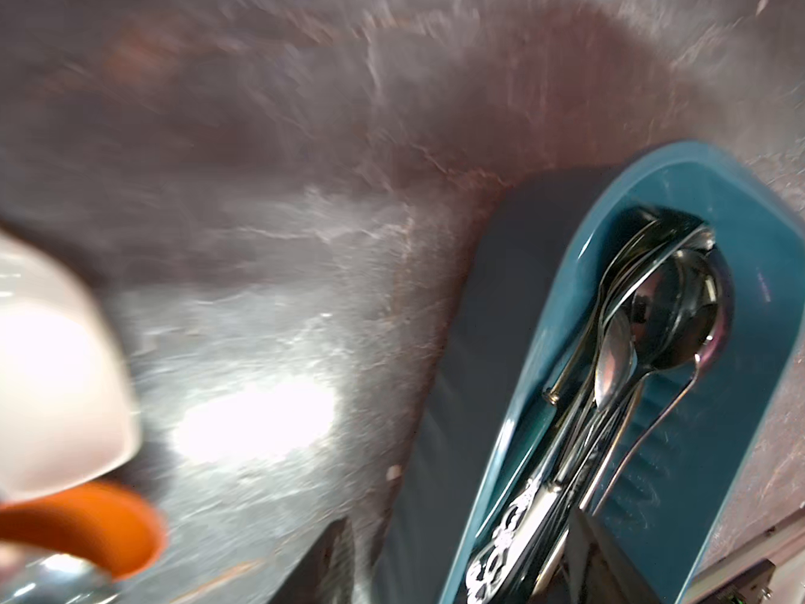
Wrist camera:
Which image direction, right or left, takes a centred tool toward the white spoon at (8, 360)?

left

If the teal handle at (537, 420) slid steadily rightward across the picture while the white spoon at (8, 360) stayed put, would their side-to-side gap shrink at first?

no

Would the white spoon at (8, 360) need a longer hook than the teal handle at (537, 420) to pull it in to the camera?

no

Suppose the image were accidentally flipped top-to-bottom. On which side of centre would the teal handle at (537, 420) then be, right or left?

right

